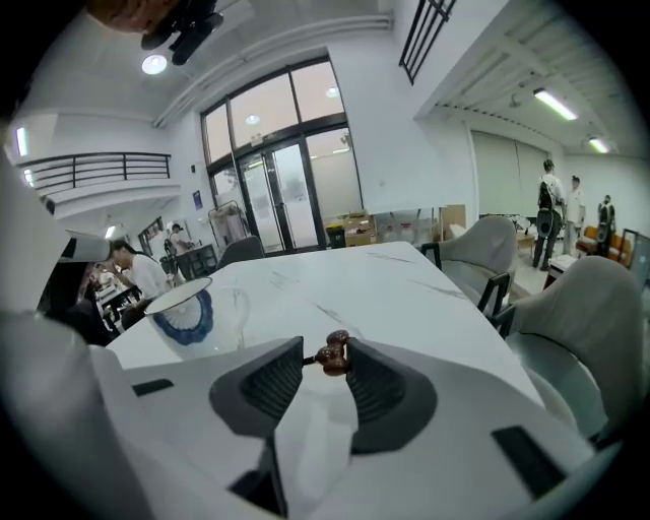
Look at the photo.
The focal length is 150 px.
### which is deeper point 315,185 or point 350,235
Point 315,185, by depth.

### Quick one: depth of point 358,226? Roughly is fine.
About 2.3 m from the camera.

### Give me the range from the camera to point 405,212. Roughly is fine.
Approximately 2.2 m.

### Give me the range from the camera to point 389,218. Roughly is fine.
The camera is 2.2 m from point 389,218.

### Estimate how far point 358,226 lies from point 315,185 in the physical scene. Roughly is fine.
approx 1.3 m

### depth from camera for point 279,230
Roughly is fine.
Somewhere near 3.2 m.

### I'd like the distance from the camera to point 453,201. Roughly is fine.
2.2 m, roughly.

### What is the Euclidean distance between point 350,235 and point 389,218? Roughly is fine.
Close to 0.7 m.

